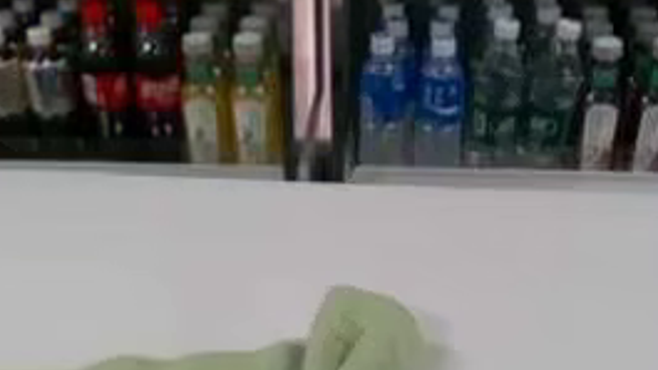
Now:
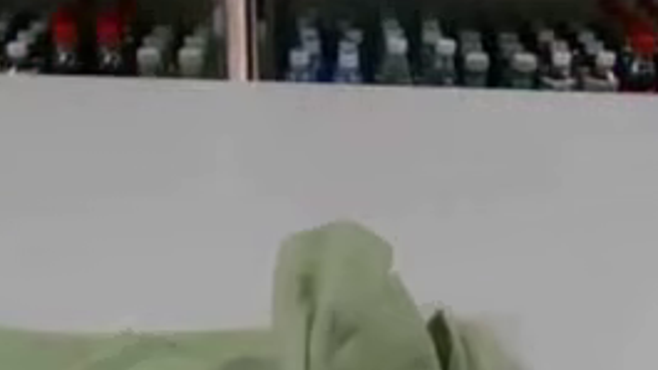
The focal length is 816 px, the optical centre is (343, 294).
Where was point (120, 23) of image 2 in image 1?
[163, 2]
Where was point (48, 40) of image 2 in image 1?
[77, 24]
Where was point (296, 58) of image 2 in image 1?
[378, 46]
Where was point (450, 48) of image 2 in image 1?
[573, 31]
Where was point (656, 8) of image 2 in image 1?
out of view
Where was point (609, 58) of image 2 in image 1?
out of view
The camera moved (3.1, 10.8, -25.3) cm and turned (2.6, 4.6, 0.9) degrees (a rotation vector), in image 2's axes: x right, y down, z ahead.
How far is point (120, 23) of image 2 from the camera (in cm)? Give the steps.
Same point in image 1: (163, 2)
Lens distortion: small
Without the rotation = (163, 2) rotated by (-2.6, -4.6, -0.9) degrees = (92, 41)
Disparity in x = 92 − 120 = -28 px
Pixels from centre = 92 − 343 = -251 px
Depth = (focal length × move right − pixels from centre × move ahead) / disparity = (816 × 3.1 − (-251) × (-25.3)) / (-28) = (2529.6 − 6350.3) / (-28) = -3820.7 / (-28) = 136.5 cm
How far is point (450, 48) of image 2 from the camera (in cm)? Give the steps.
Same point in image 1: (573, 31)
Lens distortion: small
Without the rotation = (573, 31) rotated by (-2.6, -4.6, -0.9) degrees = (497, 73)
Disparity in x = 497 − 450 = 47 px
Pixels from centre = 497 − 343 = 154 px
Depth = (focal length × move right − pixels from centre × move ahead) / disparity = (816 × 3.1 − 154 × (-25.3)) / 47 = (2529.6 − (-3896.2)) / 47 = 6425.8 / 47 = 136.7 cm
